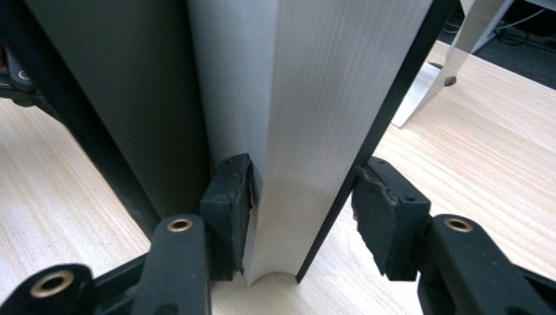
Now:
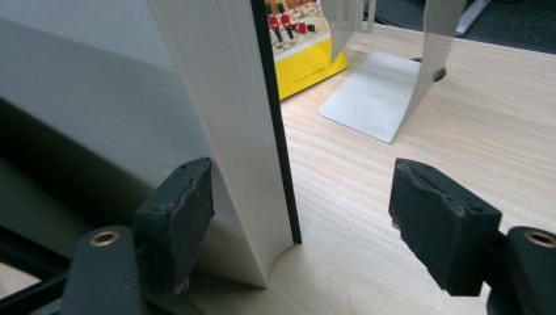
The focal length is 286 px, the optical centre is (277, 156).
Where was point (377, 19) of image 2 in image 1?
hidden
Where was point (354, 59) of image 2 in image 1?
hidden
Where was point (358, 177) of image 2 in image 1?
hidden
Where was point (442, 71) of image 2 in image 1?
[453, 79]
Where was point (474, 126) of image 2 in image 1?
[472, 129]
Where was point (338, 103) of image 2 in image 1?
hidden
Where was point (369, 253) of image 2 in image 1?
hidden
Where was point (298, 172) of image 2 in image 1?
hidden
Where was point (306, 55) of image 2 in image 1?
hidden
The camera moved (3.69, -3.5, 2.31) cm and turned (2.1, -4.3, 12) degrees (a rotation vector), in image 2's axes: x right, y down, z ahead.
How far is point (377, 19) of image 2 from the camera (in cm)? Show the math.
Match in image 1: hidden, so can't triangulate
Depth ≈ 165.6 cm
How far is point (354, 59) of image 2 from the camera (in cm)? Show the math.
Match in image 1: hidden, so can't triangulate
Depth ≈ 35.8 cm
